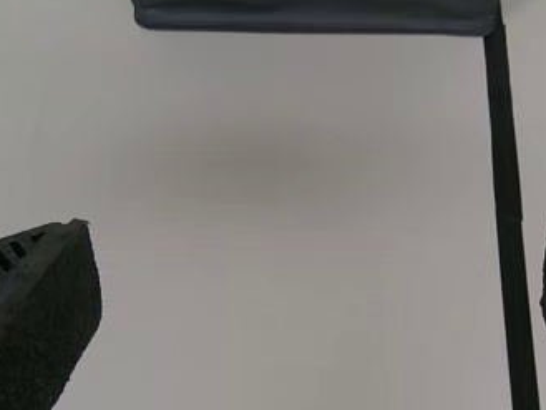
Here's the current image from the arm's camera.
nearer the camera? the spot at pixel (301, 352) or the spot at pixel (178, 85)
spot at pixel (301, 352)
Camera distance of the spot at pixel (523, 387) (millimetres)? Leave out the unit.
402
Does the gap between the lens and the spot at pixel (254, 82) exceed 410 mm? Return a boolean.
true
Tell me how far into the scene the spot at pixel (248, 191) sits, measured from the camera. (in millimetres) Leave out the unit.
484
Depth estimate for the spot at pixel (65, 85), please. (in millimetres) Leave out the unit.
542
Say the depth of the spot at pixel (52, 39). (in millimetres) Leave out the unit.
562
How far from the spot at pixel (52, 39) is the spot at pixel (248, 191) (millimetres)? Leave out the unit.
220
